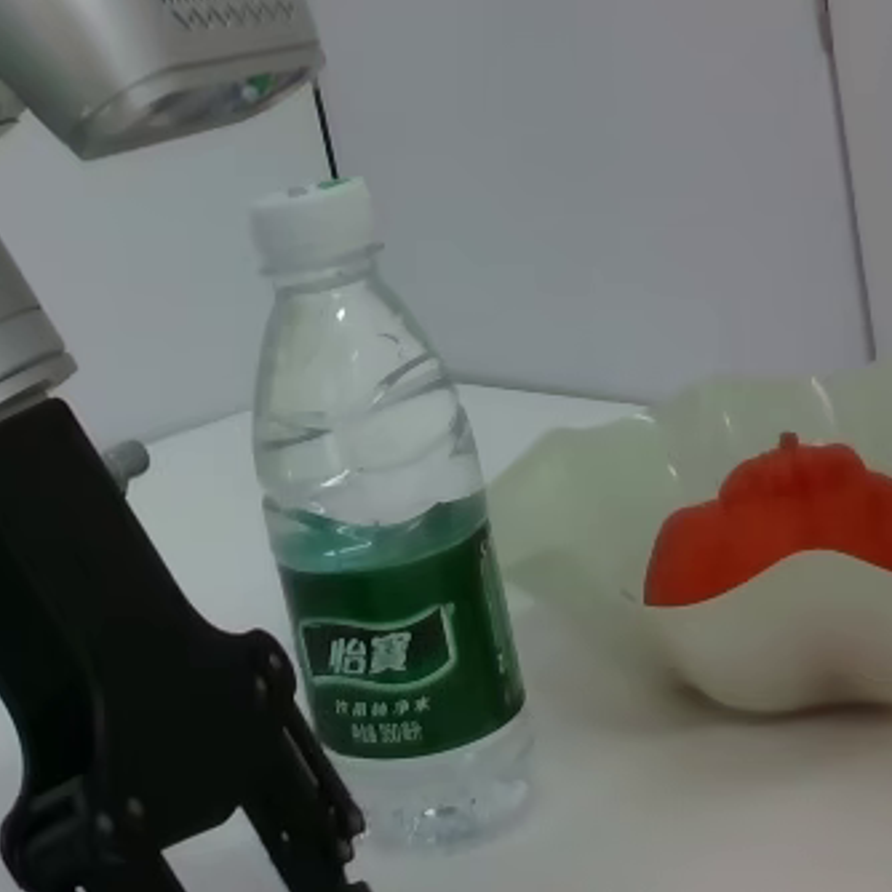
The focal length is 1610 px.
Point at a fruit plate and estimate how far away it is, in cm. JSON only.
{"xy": [594, 506], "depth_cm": 56.1}
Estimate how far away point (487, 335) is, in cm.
92.3
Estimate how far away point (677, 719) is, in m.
0.48
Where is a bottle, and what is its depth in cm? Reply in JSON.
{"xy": [380, 586], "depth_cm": 41.6}
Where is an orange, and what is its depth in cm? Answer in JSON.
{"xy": [805, 522], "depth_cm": 45.1}
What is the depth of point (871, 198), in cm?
65.2
